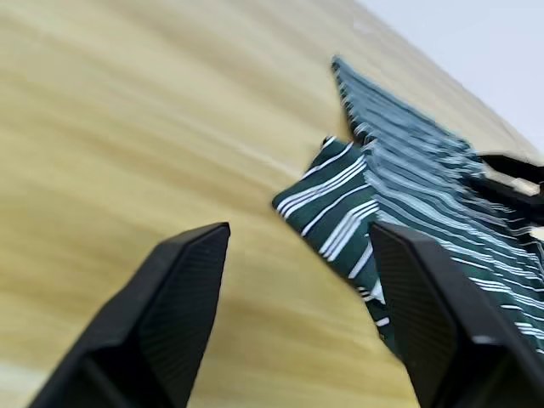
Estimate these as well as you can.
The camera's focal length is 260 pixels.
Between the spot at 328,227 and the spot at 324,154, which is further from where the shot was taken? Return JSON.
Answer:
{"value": "spot at 324,154"}
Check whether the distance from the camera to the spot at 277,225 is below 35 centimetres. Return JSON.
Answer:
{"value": true}
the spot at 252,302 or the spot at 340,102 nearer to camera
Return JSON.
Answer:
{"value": "spot at 252,302"}
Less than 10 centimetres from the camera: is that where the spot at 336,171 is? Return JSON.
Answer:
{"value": false}
